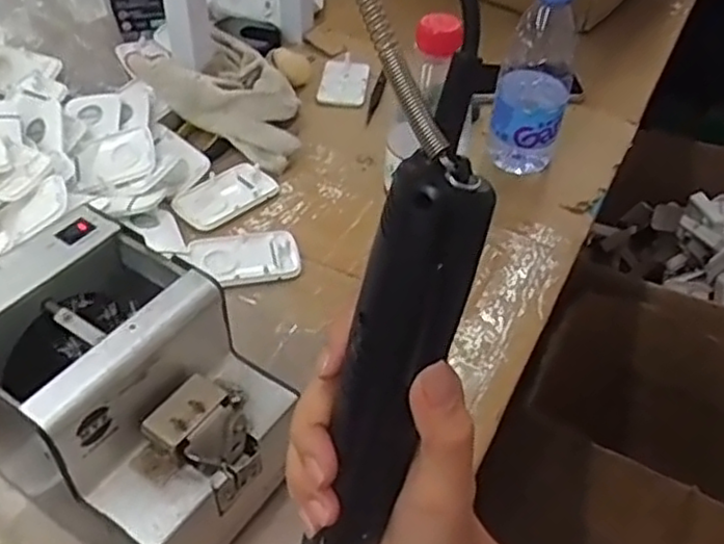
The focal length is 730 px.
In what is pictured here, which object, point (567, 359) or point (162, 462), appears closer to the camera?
point (162, 462)

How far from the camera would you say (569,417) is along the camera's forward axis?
1350 mm

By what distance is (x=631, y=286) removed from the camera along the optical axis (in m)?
1.151

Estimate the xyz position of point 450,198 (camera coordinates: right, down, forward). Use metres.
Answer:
(0.031, -0.025, 0.249)

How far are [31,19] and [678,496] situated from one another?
3.187 feet

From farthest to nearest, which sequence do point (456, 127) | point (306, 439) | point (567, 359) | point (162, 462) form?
1. point (567, 359)
2. point (162, 462)
3. point (306, 439)
4. point (456, 127)

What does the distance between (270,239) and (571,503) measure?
24.81 inches

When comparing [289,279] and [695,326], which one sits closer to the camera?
[289,279]

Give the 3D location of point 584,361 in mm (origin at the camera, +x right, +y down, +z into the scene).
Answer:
(393, 158, 1271)

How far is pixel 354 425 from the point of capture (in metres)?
0.299

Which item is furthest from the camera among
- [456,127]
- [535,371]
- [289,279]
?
[535,371]

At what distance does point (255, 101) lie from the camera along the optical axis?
2.417 ft

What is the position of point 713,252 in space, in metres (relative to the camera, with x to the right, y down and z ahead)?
(0.704, -0.040, 1.426)

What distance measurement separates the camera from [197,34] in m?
0.751

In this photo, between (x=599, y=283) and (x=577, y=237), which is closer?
(x=577, y=237)

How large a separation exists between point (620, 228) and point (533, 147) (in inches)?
40.60

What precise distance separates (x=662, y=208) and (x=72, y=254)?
4.719 ft

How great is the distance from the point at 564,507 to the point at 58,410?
2.733 ft

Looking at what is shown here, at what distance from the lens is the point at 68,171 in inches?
25.63

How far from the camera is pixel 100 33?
0.851 meters

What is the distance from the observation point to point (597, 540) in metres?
1.023

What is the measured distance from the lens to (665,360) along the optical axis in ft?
3.952

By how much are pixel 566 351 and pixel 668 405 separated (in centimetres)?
20.0
